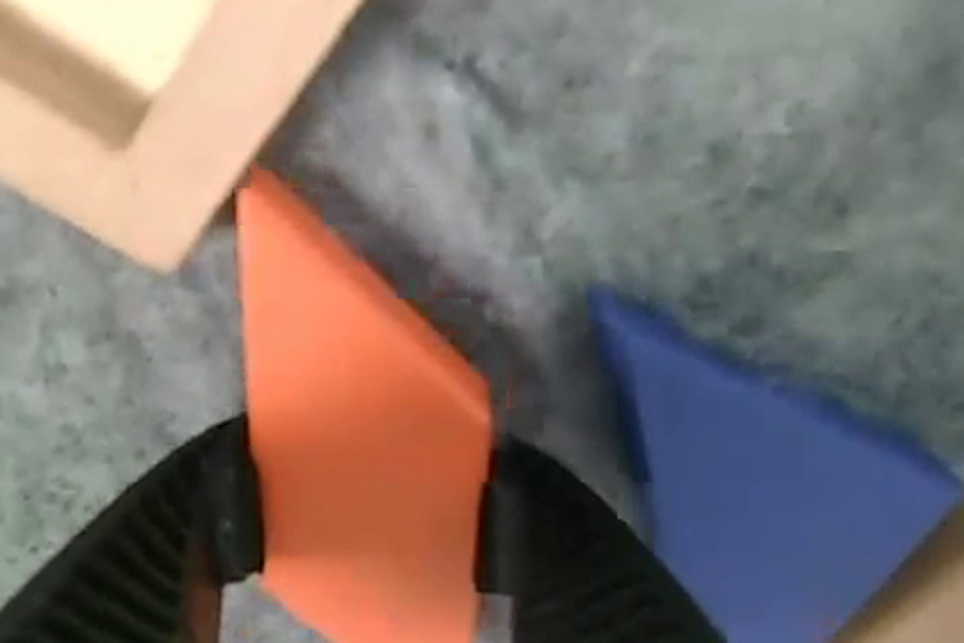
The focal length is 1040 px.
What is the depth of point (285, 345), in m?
0.104
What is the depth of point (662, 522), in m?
0.114
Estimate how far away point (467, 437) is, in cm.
10.6
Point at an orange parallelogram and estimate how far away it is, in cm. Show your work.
Location: (352, 391)
Endpoints: (252, 460), (491, 447)
Apparent size = sqrt((491 - 252)**2 + (460 - 447)**2) = 239 px
Actual size ~ 2.6 cm
Distance = focal length * actual size / apparent size = 1040 * 2.6 / 239 = 11.3 cm
